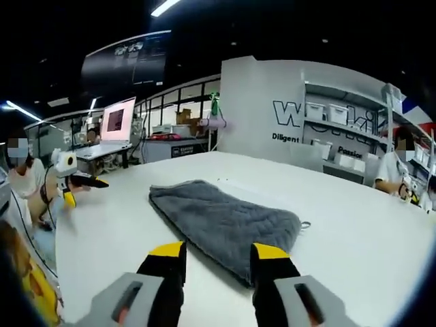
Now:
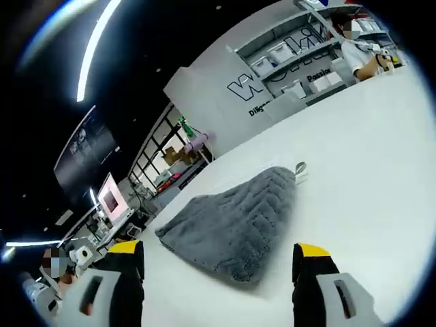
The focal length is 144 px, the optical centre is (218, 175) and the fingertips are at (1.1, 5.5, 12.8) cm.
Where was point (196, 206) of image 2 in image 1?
[204, 192]
